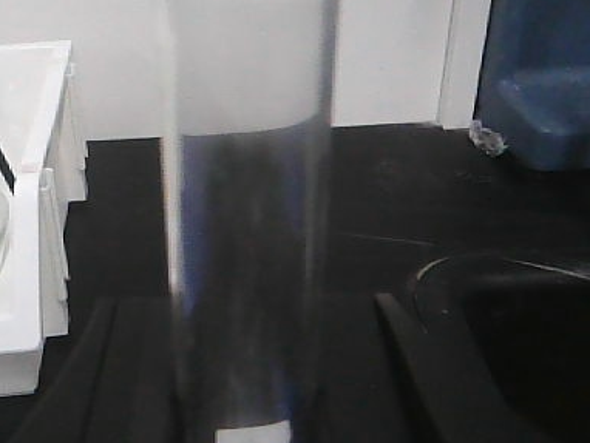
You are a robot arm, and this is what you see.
| Euclidean the surface at (391, 16)–the surface at (61, 114) (mm) | 280 |
| distant one of the surface at (391, 16), the surface at (44, 150) | surface at (391, 16) |
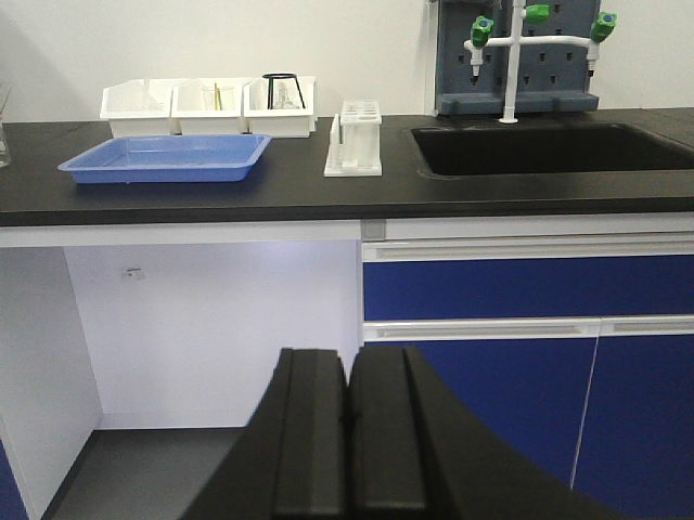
| Euclidean the surface at (207, 37)–the surface at (519, 271) (mm) | 1015 |
| distant one of the surface at (308, 476), the surface at (354, 340) | surface at (354, 340) |
